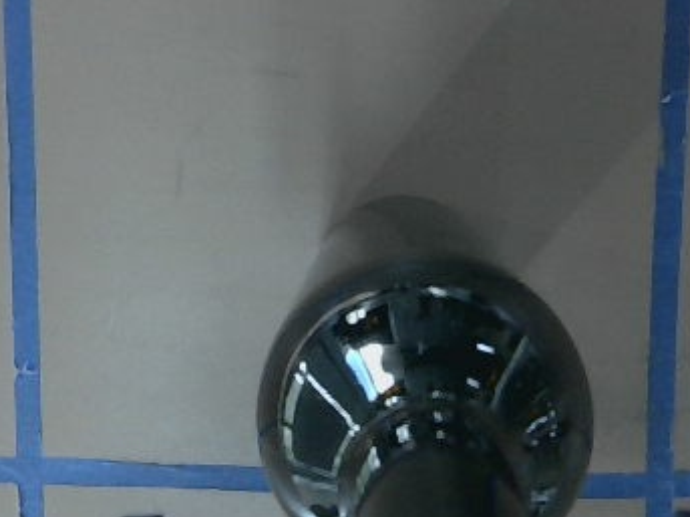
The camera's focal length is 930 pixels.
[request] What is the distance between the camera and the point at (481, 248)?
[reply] Approx. 13.6 inches
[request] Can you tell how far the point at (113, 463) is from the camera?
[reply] Approx. 14.4 inches
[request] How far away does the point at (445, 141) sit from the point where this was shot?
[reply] Approx. 13.4 inches
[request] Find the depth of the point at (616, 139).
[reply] Approx. 13.3 inches
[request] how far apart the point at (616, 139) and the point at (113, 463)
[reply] Approx. 8.9 inches
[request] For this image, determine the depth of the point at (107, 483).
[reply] Approx. 14.4 inches
